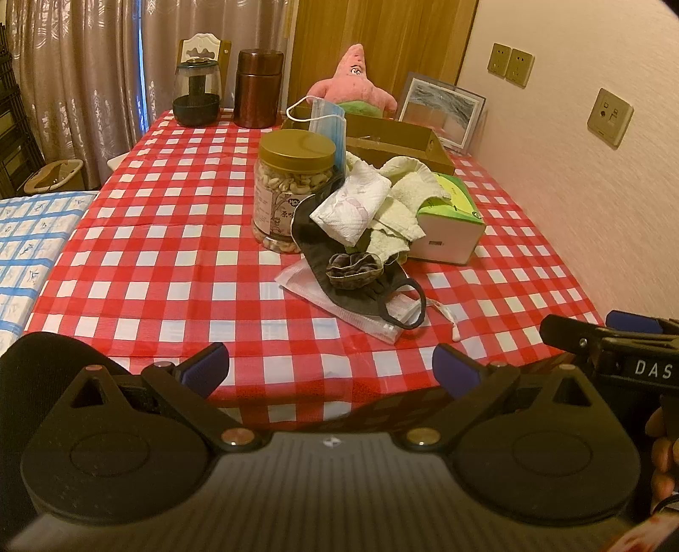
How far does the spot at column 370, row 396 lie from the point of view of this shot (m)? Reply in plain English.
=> In this image, the depth of the spot at column 370, row 396 is roughly 0.281 m.
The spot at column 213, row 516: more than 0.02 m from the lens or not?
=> yep
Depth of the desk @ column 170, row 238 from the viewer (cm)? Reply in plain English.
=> From where the picture was taken, the desk @ column 170, row 238 is about 39.7 cm away.
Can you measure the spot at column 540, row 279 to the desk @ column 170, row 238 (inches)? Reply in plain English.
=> Going straight from the spot at column 540, row 279 to the desk @ column 170, row 238 covers 22.6 in.
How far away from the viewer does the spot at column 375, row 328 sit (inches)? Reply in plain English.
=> In camera coordinates, the spot at column 375, row 328 has a depth of 13.0 in.
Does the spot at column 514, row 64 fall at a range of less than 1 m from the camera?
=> yep
